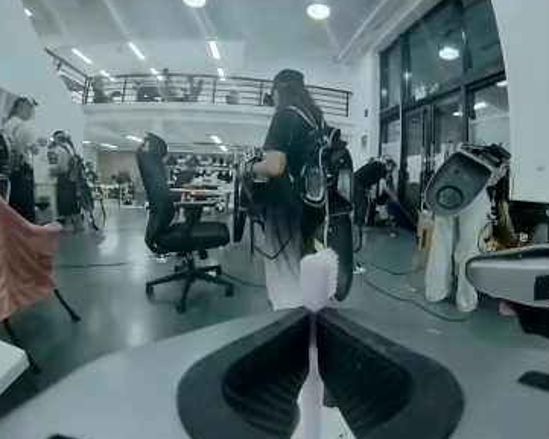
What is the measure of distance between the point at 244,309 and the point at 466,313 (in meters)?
1.58

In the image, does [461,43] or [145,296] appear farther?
[461,43]

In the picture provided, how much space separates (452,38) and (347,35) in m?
2.90

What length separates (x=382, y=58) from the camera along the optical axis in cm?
449.7

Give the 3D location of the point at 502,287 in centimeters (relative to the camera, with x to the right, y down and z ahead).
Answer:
(17.4, 5.9, 12.5)

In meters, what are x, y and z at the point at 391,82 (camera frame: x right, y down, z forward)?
(2.634, -3.156, 4.294)

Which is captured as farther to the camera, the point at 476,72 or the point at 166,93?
the point at 166,93

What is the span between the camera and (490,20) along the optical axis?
1.70 metres

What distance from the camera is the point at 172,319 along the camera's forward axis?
135.9 cm

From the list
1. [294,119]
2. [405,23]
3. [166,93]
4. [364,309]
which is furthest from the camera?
[166,93]

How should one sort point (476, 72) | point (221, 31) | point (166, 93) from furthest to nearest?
point (166, 93) → point (221, 31) → point (476, 72)

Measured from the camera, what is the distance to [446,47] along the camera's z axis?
8.677ft

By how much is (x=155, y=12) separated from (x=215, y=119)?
3.21 meters

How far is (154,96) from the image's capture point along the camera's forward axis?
5.43 m

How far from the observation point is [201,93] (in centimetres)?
545.5

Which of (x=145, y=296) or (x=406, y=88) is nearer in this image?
(x=145, y=296)

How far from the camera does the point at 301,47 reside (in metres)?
5.11

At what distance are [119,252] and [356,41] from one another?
6.35 m

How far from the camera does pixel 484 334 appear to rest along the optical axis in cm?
101.8

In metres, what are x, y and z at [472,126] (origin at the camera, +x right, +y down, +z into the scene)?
(2.895, -1.345, 2.474)

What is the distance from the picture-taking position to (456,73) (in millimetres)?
2538

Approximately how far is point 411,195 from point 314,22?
4683 mm

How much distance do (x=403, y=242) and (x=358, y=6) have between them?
506.7cm
